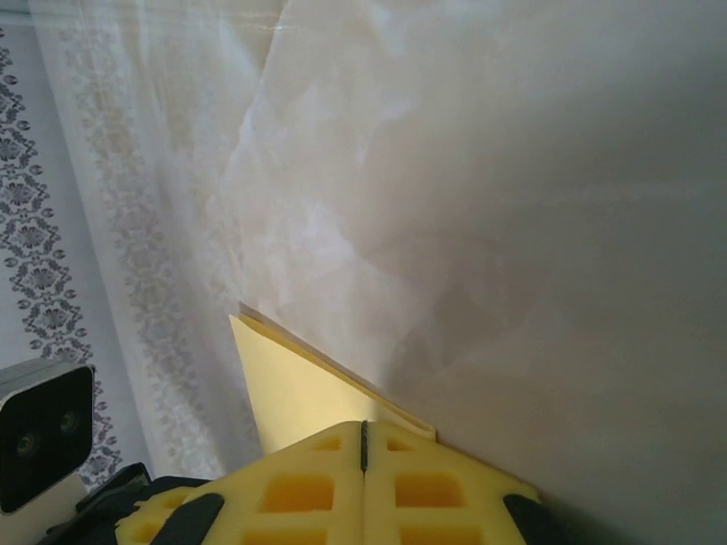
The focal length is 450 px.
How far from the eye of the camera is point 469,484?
2.61 inches

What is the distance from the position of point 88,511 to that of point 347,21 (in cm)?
20.2

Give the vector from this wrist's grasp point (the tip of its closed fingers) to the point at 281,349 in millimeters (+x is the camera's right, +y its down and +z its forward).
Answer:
(-24, -15, 35)

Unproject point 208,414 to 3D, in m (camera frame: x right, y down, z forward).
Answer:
(-0.085, 0.075, 0.242)

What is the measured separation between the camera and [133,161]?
9.74 inches

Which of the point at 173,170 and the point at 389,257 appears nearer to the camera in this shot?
the point at 389,257

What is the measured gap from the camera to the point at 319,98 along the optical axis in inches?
3.41

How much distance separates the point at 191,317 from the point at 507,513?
7.57 inches

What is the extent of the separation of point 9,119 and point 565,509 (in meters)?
0.771

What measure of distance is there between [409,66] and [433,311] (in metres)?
0.038

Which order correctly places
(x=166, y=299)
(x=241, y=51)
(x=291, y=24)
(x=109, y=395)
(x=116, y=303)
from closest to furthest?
(x=291, y=24) < (x=241, y=51) < (x=166, y=299) < (x=116, y=303) < (x=109, y=395)

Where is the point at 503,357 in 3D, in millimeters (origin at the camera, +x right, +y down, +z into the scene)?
(20, 12, 65)

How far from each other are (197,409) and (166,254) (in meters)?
0.097

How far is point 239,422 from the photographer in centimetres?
19.4

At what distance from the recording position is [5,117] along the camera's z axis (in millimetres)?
590

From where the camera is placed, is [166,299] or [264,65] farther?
[166,299]

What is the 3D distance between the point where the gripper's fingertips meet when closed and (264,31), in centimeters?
9.3

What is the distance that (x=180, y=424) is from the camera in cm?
33.6

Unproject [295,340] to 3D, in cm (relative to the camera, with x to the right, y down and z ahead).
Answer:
(-1.9, 1.7, 12.3)

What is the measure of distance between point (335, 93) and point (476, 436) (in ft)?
0.214

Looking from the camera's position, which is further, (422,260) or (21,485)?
(21,485)

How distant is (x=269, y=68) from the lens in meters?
0.100

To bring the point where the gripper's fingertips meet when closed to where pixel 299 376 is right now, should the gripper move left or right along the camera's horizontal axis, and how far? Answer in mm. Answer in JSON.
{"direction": "left", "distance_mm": 18}

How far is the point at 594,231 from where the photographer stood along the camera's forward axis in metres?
0.050

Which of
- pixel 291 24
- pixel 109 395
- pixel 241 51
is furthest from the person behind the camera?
pixel 109 395

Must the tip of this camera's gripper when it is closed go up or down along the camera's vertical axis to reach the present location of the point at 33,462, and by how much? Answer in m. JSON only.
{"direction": "down", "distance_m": 0.030}

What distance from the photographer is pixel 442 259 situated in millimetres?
70
